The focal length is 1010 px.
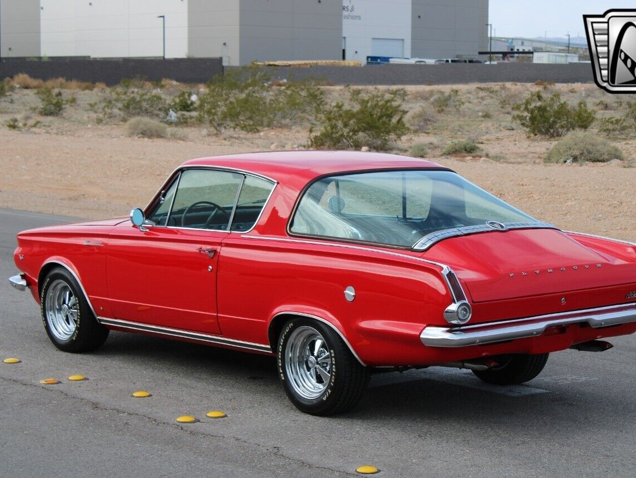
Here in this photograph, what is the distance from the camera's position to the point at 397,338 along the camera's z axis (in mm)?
5363

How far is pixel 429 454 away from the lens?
523 cm

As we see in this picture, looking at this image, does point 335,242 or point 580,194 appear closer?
point 335,242

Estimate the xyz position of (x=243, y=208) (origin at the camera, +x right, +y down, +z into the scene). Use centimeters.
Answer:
(-48, -19, 654)

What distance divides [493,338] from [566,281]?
662 mm

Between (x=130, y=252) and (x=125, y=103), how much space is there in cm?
3845

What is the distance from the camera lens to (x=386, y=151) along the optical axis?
30.0 m

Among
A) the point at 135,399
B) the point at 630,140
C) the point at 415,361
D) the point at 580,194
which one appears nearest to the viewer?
the point at 415,361

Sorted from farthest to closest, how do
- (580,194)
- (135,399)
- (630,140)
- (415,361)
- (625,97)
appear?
(625,97), (630,140), (580,194), (135,399), (415,361)

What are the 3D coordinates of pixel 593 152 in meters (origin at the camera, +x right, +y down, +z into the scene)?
(6.99, -2.18, 25.61)

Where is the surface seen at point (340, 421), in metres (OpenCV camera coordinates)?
(0.13, 1.05, 5.84)

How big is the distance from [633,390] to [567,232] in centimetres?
114

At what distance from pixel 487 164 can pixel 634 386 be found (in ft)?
61.4

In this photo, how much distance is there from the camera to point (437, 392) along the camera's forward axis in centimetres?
657

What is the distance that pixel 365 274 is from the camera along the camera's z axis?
5525 mm

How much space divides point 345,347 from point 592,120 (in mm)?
32081

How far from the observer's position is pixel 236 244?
631 cm

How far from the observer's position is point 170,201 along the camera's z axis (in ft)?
23.0

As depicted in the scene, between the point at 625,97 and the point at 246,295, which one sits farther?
the point at 625,97

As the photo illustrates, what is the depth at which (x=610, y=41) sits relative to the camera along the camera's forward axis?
25091 millimetres

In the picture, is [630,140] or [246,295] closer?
[246,295]

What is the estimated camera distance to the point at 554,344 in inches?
220

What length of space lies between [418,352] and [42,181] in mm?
20157
